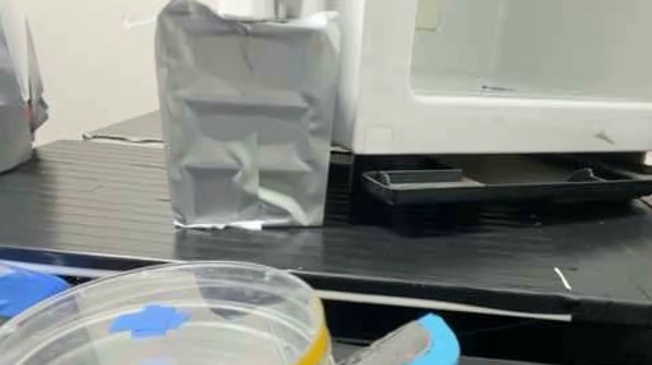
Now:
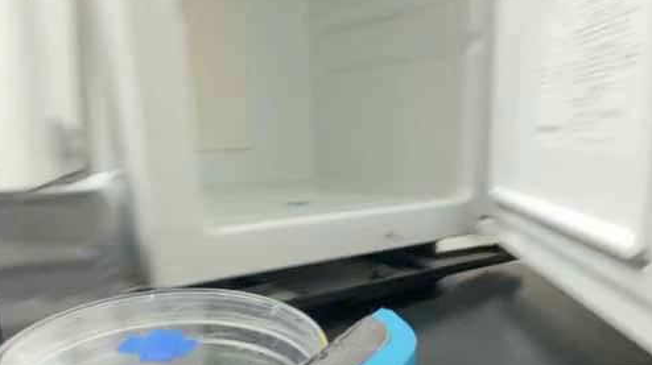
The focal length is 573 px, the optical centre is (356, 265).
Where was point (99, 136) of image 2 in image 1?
out of view
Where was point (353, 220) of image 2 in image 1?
[565, 111]
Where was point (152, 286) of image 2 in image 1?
[349, 149]
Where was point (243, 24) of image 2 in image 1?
out of view
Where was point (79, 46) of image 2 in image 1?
out of view
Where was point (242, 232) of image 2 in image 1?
[446, 105]
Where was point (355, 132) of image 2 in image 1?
[560, 18]
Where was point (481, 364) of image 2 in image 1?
out of view
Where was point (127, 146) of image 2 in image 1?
out of view
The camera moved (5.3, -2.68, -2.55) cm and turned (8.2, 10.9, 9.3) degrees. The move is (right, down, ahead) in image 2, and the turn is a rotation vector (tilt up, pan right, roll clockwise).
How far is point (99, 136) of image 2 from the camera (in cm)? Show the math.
Match in image 1: out of view, so can't triangulate
Estimated depth ≈ 40.3 cm
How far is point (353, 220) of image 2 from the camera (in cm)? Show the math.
Match in image 1: (565, 111)
Lens distortion: small
Without the rotation = (565, 111) rotated by (-8.2, -10.9, -9.3) degrees = (425, 180)
Disparity in x = 425 - 353 = 72 px
Pixels from centre = 425 - 356 = 69 px
Depth = (focal length · move right - pixels from centre · move ahead) / disparity = (573 · 5.3 - 69 · (-2.55)) / 72 = (3036.9 - (-175.95)) / 72 = 3212.85 / 72 = 44.6 cm
